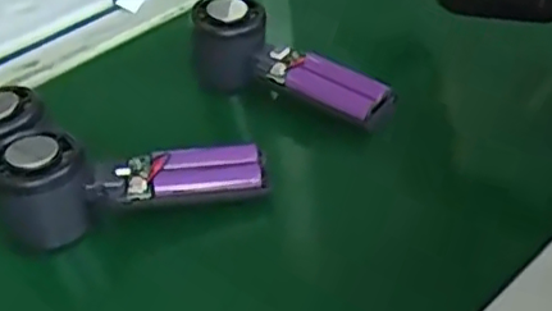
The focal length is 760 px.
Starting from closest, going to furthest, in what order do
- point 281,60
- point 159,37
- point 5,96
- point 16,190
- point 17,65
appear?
point 16,190
point 5,96
point 281,60
point 17,65
point 159,37

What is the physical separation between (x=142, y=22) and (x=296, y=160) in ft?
0.651

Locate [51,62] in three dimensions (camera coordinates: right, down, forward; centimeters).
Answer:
(-18.5, -7.7, 62.8)

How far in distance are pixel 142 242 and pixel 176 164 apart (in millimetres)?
61

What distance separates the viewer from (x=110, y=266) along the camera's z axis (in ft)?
1.620

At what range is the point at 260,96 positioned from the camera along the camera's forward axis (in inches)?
21.88

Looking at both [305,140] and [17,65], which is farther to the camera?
[17,65]

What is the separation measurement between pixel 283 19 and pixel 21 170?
1.332ft

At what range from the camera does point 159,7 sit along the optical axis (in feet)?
2.280

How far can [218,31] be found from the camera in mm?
542

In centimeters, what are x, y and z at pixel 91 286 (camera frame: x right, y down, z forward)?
(-12.1, 8.6, 49.7)

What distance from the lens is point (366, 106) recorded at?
50.6 centimetres

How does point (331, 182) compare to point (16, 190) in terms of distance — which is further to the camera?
point (331, 182)

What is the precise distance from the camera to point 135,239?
49.1 cm

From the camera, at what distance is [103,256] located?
491 mm

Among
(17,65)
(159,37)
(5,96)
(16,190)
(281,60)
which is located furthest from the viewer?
(159,37)

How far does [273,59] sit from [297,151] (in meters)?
0.077

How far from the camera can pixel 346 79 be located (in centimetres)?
52.5

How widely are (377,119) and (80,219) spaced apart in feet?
0.660

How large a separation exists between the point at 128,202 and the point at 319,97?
149 mm

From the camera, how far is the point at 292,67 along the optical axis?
538 mm

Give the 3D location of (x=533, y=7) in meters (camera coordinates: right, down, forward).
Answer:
(0.153, -0.088, 0.448)
